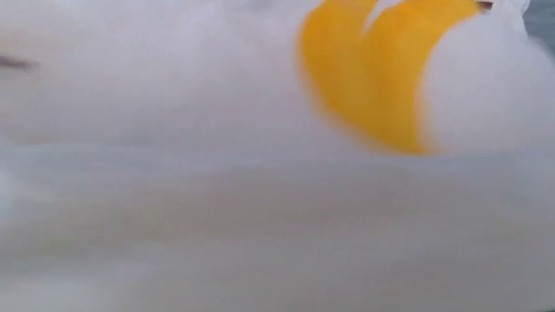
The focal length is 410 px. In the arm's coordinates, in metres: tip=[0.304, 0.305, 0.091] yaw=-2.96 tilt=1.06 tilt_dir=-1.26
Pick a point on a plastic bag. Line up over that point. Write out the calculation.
Plastic bag: pixel (86, 96)
Going straight down, the gripper lands at: (288, 198)
Gap right in the picture ≈ -0.115 m
Gap up in the picture ≈ 0.058 m
Picture right, in the arm's axes = (cos(yaw), sin(yaw)) = (cos(-2.96), sin(-2.96)) = (-0.984, -0.181)
Picture up, in the arm's axes = (-sin(yaw), cos(yaw)) = (0.181, -0.984)
Move = gap right × picture right + gap up × picture up = -0.115 × (-0.984, -0.181) + 0.058 × (0.181, -0.984) = (0.124, -0.036) m
Target = tip + move = (0.304, 0.305) + (0.124, -0.036) = (0.428, 0.269) m
Length of the move = √(0.124² + (-0.036)²) = 0.129 m
Lined up before moving (within 0.02 m)? 0.129 ≥ 0.02, so no
